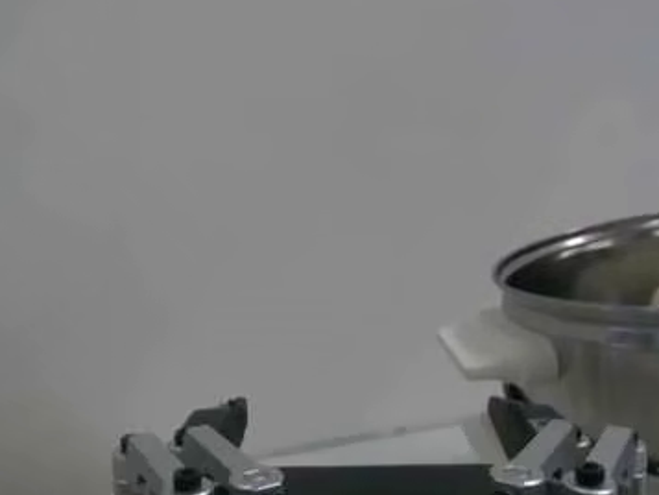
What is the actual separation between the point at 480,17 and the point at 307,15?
0.583 ft

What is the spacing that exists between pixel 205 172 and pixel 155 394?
0.26 meters

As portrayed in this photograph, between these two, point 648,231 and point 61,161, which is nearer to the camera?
point 648,231

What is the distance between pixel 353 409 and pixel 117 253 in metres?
0.31

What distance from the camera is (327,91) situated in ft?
2.09

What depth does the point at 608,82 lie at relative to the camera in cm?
63.1

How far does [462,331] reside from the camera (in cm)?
34.5

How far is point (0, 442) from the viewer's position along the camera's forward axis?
696mm

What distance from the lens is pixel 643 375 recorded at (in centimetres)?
24.6

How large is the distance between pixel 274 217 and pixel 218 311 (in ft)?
0.40

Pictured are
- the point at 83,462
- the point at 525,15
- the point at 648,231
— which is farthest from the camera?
the point at 83,462

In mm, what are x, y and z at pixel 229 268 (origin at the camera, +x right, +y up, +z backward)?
(-109, -24, -665)

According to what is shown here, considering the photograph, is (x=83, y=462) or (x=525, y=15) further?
(x=83, y=462)

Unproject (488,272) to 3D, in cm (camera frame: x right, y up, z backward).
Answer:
(17.4, -2.8, -66.0)

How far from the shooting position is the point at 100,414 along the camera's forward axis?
689 millimetres

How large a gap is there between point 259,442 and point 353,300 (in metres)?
0.20

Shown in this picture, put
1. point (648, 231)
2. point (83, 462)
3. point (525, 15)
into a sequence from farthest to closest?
point (83, 462) → point (525, 15) → point (648, 231)

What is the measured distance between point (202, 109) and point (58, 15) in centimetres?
17.4

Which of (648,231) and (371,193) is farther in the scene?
(371,193)

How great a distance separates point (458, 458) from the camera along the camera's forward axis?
0.59 meters

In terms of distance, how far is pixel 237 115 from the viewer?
0.64 metres

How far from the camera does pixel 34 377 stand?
68.5 cm

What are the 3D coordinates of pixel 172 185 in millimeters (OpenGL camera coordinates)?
(-168, 66, -654)
